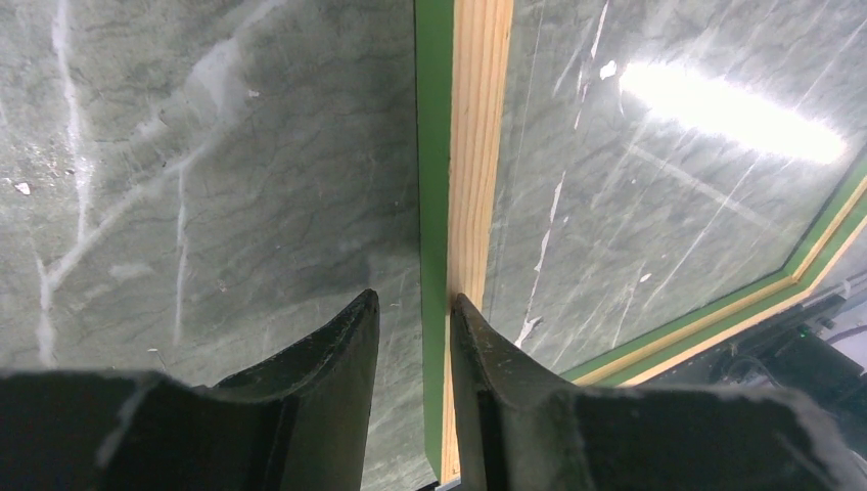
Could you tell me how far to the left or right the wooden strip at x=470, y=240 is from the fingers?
1.9 cm to the right.
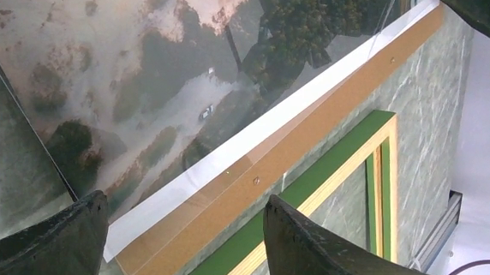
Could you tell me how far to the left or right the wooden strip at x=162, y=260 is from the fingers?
1.5 cm to the left.
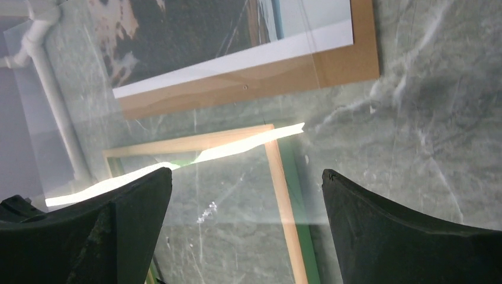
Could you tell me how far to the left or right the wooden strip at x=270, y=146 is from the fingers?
1.9 cm to the right.
